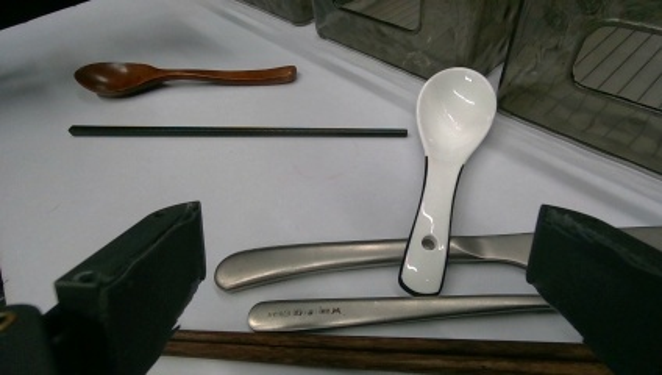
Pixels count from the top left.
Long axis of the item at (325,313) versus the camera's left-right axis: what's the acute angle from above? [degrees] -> 1 degree.
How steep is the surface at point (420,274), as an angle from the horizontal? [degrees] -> 24 degrees.
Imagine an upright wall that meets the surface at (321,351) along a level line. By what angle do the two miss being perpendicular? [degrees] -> 5 degrees.
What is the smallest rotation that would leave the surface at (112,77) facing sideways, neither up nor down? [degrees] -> 72 degrees.
